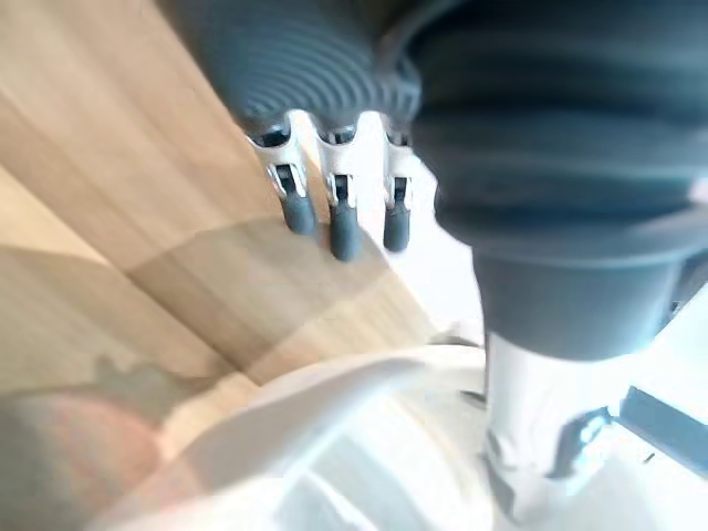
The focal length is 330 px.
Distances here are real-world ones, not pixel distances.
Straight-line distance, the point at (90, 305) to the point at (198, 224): 5 cm.
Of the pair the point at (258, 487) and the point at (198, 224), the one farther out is the point at (198, 224).
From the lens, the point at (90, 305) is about 8 cm away.
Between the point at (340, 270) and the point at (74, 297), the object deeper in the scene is the point at (340, 270).
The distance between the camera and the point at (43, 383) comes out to 7 cm.
